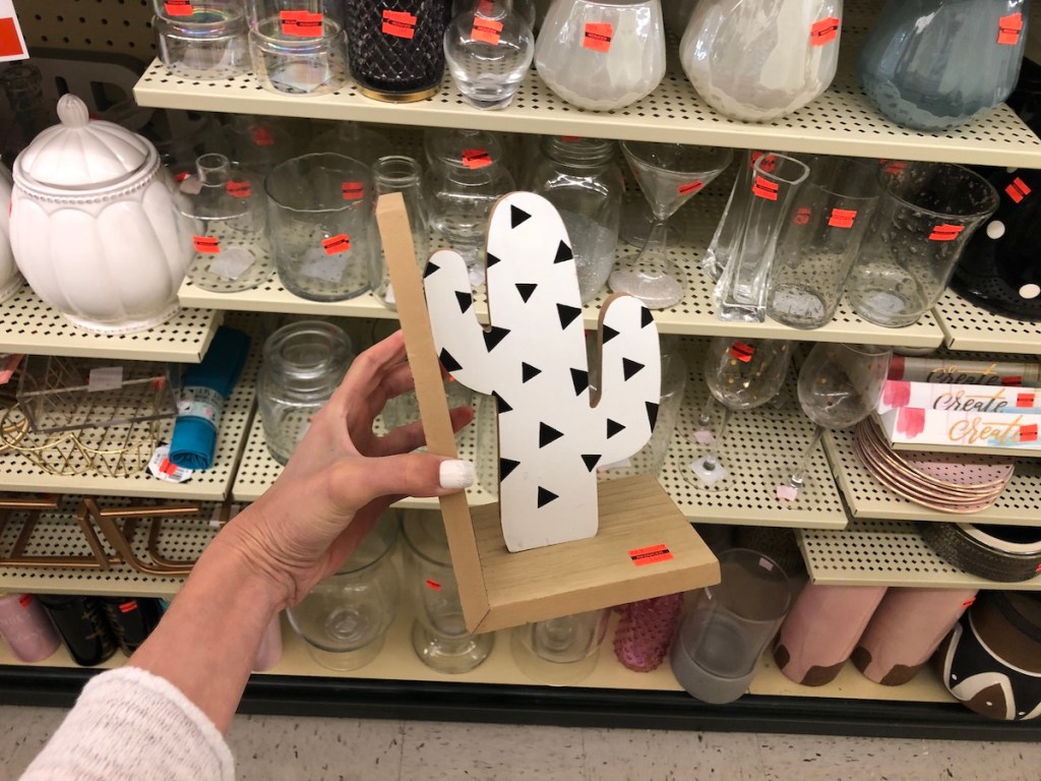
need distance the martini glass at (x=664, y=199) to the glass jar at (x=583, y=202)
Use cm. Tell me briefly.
Straight-line distance, the martini glass at (x=664, y=199) to the glass jar at (x=583, y=202): 9 centimeters.
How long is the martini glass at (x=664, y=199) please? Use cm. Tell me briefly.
The object referred to as the martini glass at (x=664, y=199) is roughly 17 centimeters long.
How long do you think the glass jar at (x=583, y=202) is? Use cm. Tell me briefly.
End to end, the glass jar at (x=583, y=202) spans about 18 centimeters.
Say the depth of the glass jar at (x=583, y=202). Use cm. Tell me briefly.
The range from the camera to the glass jar at (x=583, y=202) is 133 centimeters.
